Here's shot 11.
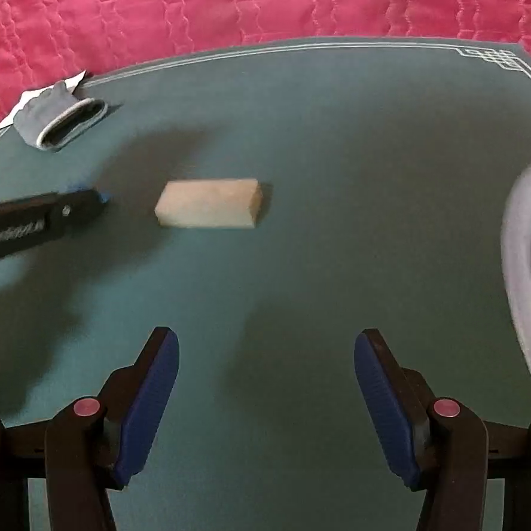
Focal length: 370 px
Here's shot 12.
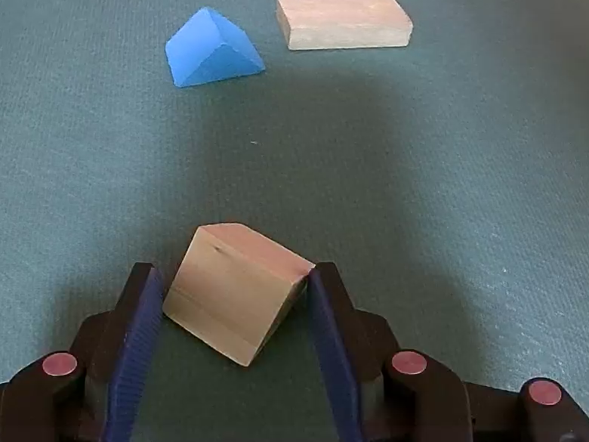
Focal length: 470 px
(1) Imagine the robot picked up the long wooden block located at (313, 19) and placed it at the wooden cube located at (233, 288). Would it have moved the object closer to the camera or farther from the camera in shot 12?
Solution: closer
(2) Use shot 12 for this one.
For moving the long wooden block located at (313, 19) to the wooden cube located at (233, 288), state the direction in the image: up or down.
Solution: down
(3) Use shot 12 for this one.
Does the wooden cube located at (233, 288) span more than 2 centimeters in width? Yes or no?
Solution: Yes.
